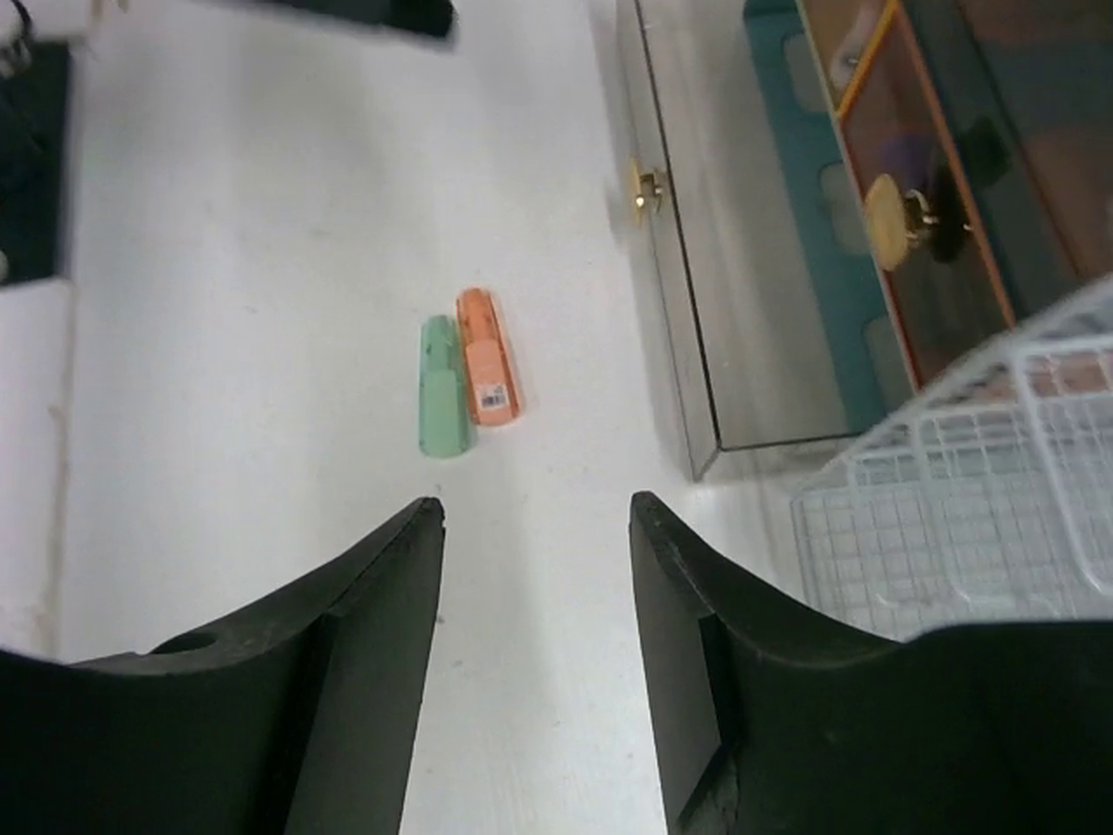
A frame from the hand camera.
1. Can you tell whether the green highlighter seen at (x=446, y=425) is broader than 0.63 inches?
yes
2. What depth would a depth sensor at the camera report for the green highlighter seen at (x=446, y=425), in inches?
Approximately 15.0 inches.
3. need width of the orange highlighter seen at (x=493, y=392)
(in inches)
Just about 1.0 inches.
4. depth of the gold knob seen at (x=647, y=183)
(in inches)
Somewhere near 14.9 inches.
